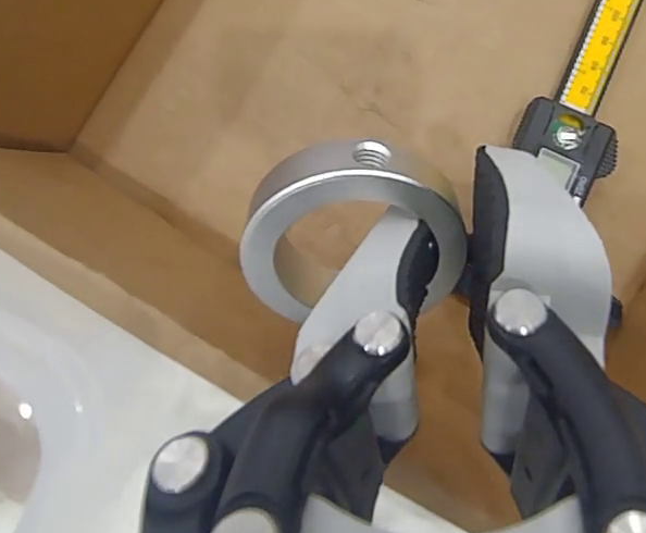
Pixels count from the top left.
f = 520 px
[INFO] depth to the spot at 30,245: 5.3 inches.
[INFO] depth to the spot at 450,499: 5.0 inches.
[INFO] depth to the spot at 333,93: 7.3 inches.
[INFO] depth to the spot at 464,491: 5.1 inches.
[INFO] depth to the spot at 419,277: 4.3 inches.
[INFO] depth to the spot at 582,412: 2.6 inches.
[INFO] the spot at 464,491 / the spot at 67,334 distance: 6.0 inches.
